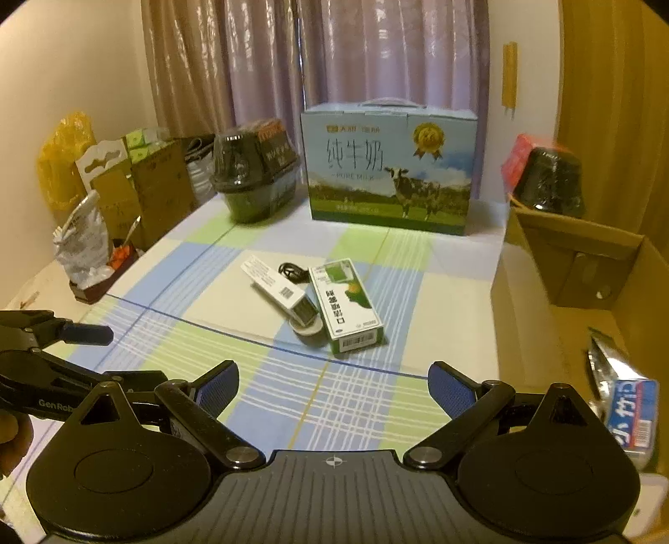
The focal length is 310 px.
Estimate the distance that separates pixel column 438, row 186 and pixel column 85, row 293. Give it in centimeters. I get 110.8 cm.
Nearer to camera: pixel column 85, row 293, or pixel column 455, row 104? Pretty sure it's pixel column 85, row 293.
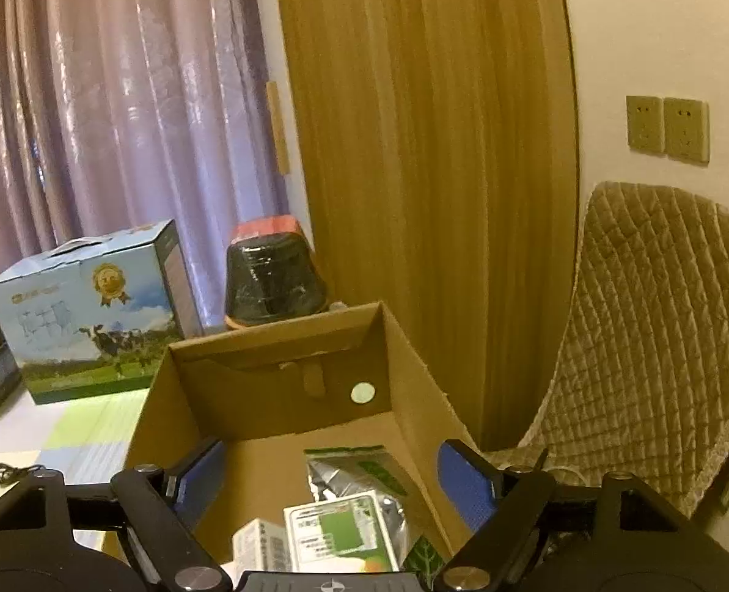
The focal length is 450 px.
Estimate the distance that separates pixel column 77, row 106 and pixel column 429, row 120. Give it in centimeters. I get 119.8 cm.
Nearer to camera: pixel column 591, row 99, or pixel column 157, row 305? Pretty sure it's pixel column 157, row 305.
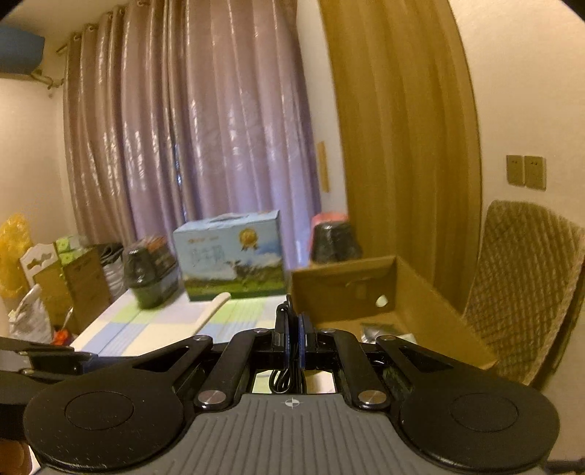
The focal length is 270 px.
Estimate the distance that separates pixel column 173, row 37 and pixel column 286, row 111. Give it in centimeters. I get 94.3 cm.
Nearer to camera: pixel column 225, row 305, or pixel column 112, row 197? Pretty sure it's pixel column 225, row 305.
